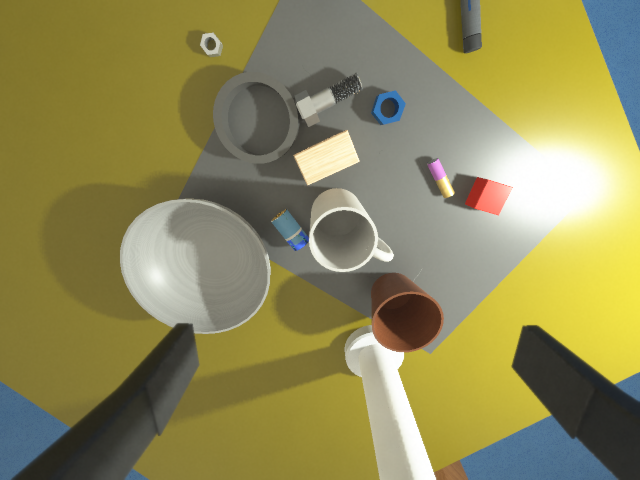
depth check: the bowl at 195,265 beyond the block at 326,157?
yes
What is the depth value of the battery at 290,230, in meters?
0.361m from the camera.
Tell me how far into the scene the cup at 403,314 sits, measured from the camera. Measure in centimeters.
41.2cm, roughly.
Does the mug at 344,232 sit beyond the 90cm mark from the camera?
no
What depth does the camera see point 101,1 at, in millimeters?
Around 302mm.
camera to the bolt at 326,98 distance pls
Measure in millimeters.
The camera is 312mm from the bolt at 326,98.
